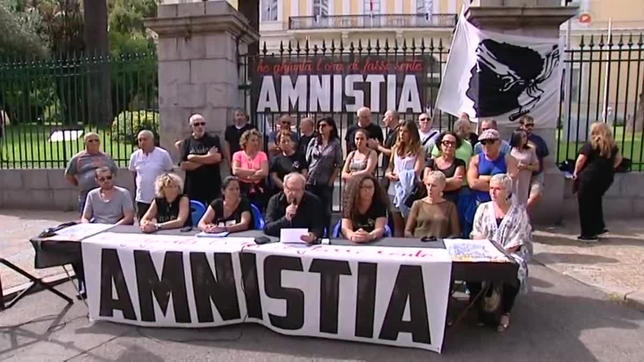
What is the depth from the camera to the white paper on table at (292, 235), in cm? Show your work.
Edge pixels: (280, 234), (308, 234)
True span across the line of sight ≈ 23.1 cm
Span in pixels = 308 - 280 = 28 px
Focal length ≈ 560 px
Distance from the camera = focal length * true span / span in pixels = 560 * 23.1 / 28 = 462.0 cm
